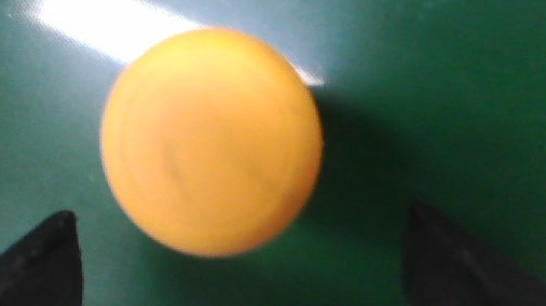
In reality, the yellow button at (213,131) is 4 centimeters wide.
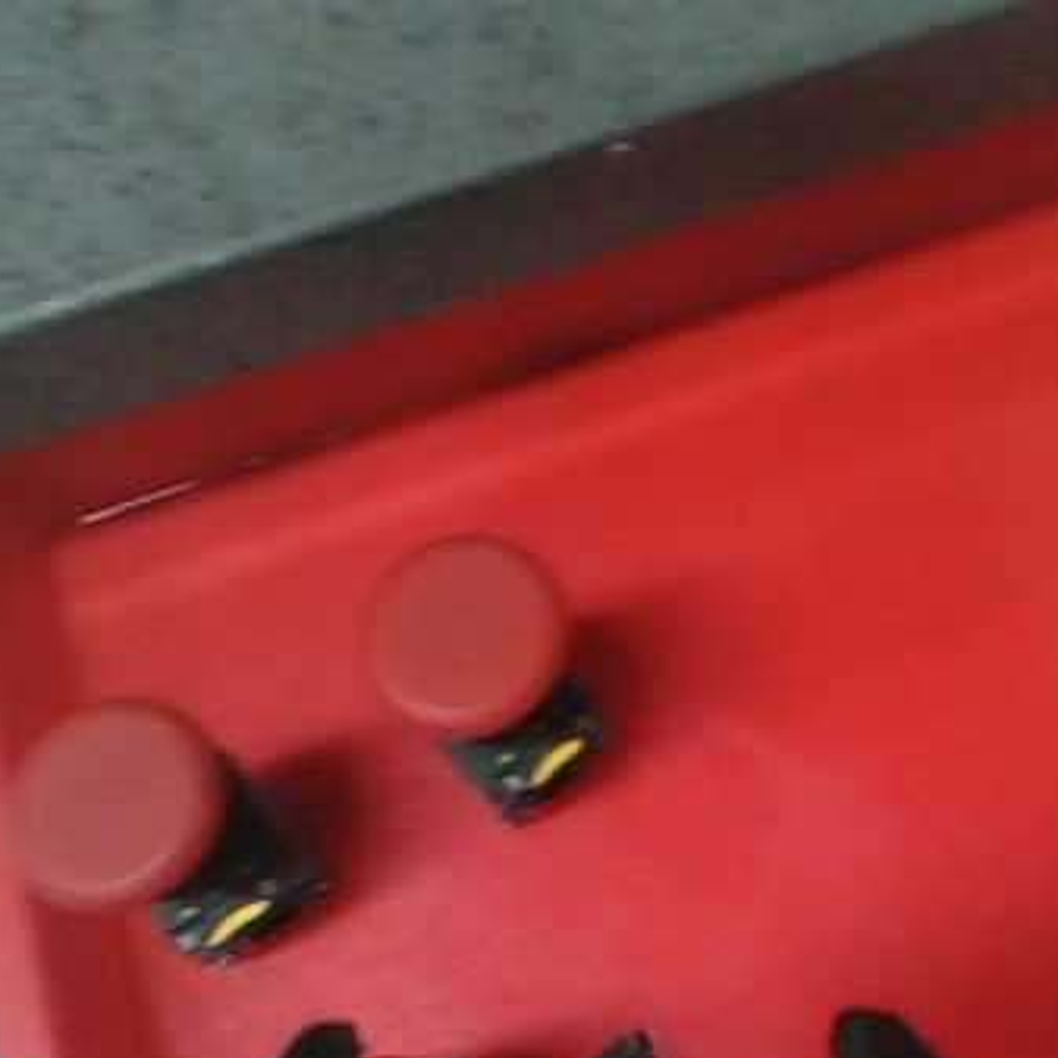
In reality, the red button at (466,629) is 4 centimeters wide.
